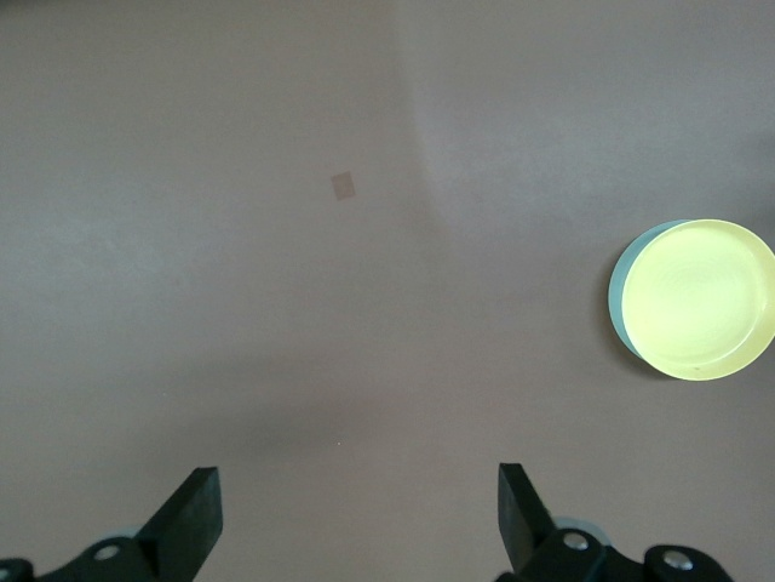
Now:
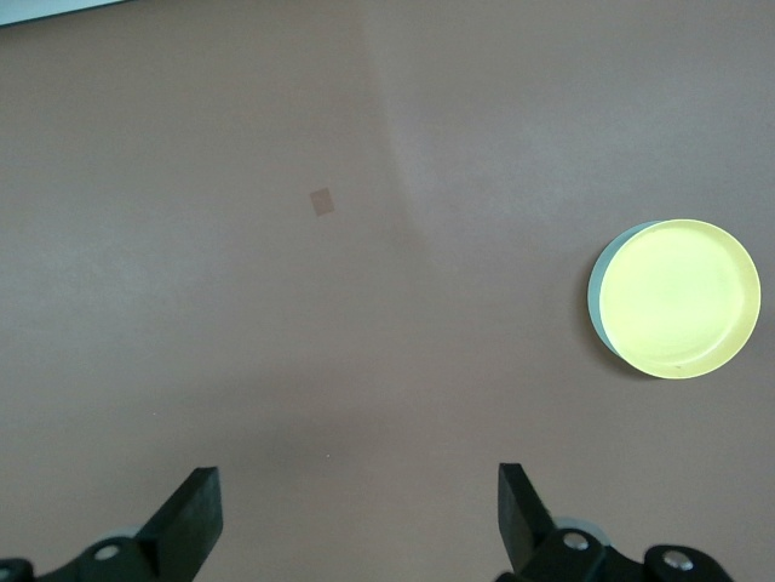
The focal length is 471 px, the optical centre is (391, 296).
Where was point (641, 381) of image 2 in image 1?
[658, 381]
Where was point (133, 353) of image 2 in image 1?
[145, 332]
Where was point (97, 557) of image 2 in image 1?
on the gripper
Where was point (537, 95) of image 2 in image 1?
[568, 85]
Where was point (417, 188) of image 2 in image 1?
[441, 176]
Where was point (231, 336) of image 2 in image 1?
[245, 319]
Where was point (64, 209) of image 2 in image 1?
[78, 182]
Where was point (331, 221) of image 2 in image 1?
[351, 206]
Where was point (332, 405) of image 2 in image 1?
[345, 393]
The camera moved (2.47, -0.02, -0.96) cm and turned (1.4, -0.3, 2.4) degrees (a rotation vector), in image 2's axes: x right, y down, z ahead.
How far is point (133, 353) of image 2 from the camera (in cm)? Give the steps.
Match in image 1: (145, 332)
Lens distortion: small
With the camera's turn undone = (145, 332) rotated by (-1.4, 0.3, -2.4) degrees = (149, 354)
Parallax in x = 149 - 133 = 16 px
Pixels from centre = 149 - 391 = -242 px
Depth = (focal length · move right - pixels from centre · move ahead) / parallax = (471 · 2.47 - (-242) · (-0.96)) / 16 = (1163.37 - 232.32) / 16 = 931.05 / 16 = 58.2 cm
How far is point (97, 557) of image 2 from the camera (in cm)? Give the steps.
Match in image 1: it moves with the camera, so can't triangulate
Depth ≈ 10.2 cm
